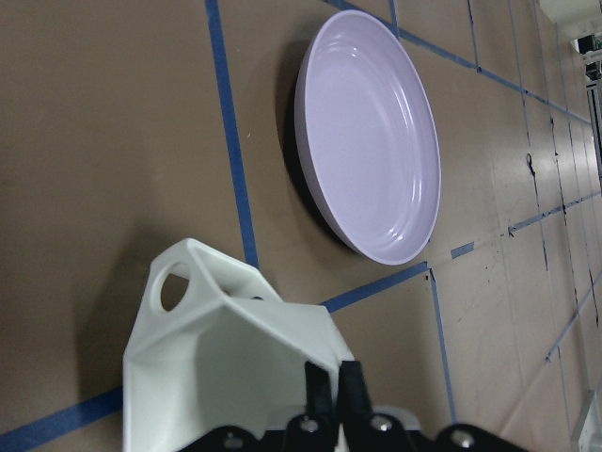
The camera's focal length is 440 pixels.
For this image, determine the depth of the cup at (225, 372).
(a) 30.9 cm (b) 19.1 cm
(b)
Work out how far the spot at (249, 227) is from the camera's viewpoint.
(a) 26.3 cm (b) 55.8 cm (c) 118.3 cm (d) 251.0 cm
(a)
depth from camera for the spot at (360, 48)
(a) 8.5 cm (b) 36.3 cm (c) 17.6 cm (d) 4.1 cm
(b)
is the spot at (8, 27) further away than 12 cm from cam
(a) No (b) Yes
(b)
